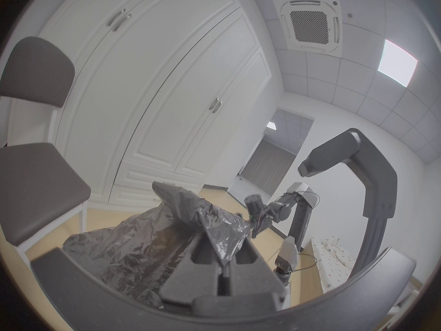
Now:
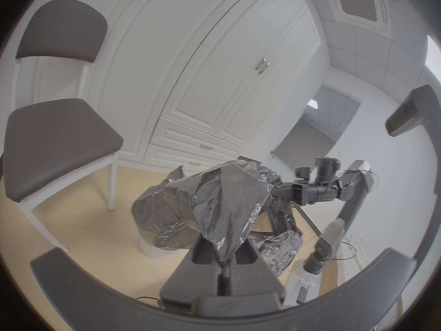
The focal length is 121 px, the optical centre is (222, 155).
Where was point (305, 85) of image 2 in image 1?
[261, 111]
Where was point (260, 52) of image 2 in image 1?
[212, 94]
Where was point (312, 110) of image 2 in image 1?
[272, 131]
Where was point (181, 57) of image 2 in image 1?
[139, 104]
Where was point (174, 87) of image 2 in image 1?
[134, 132]
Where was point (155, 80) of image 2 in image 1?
[116, 126]
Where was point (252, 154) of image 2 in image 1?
[217, 181]
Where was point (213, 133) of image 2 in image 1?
[174, 170]
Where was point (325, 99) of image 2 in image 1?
[282, 120]
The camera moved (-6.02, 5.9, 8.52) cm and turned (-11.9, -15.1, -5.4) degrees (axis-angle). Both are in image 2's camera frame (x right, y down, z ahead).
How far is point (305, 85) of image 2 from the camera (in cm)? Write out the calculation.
Same point in image 1: (261, 111)
Lens distortion: too large to triangulate
Depth ≈ 177.0 cm
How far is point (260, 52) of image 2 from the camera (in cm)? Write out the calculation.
Same point in image 1: (212, 94)
Lens distortion: too large to triangulate
Depth ≈ 60.2 cm
